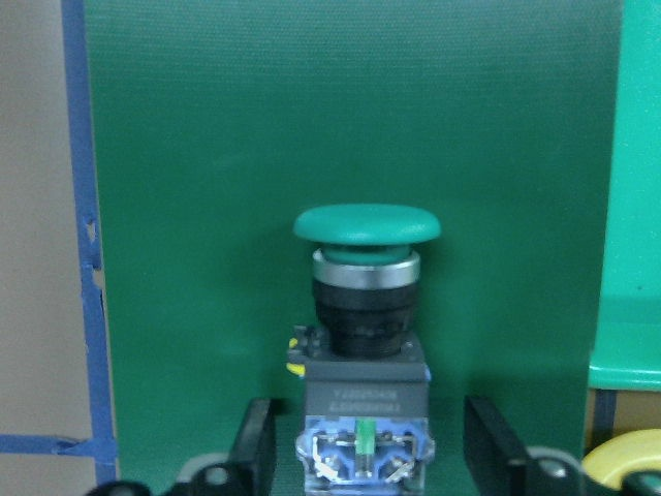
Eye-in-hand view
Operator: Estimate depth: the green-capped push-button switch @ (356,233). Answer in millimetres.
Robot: 124
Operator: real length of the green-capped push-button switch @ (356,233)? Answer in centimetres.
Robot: 4.1
